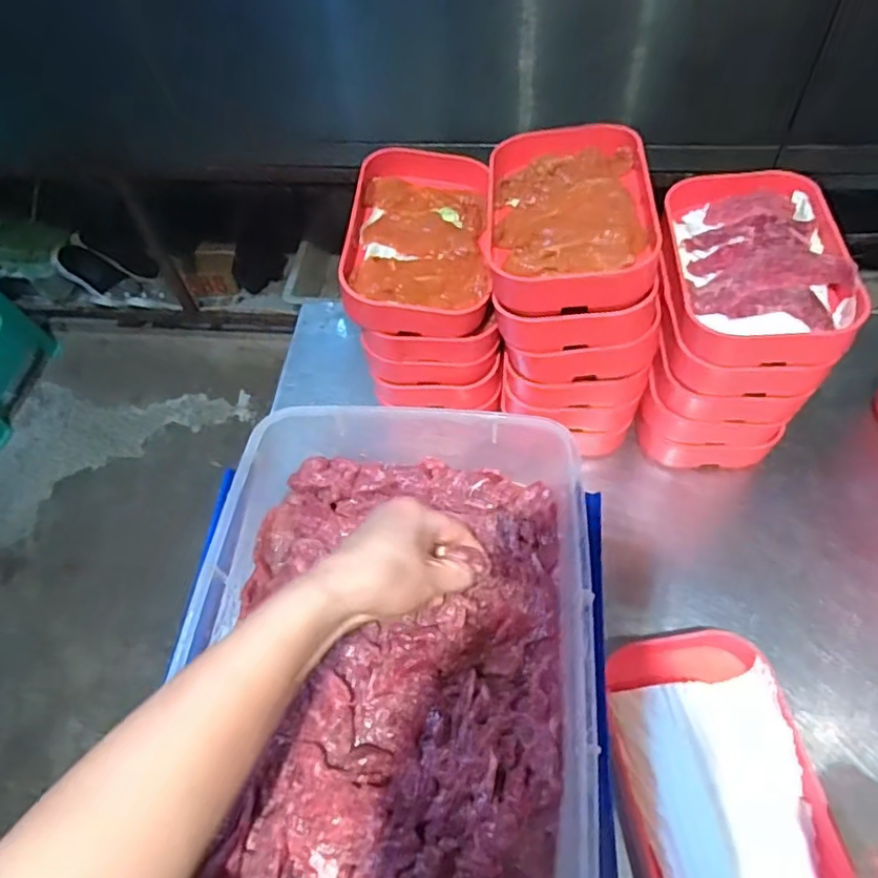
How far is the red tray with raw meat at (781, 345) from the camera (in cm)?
51.0
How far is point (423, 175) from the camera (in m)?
0.532
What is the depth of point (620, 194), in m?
0.482
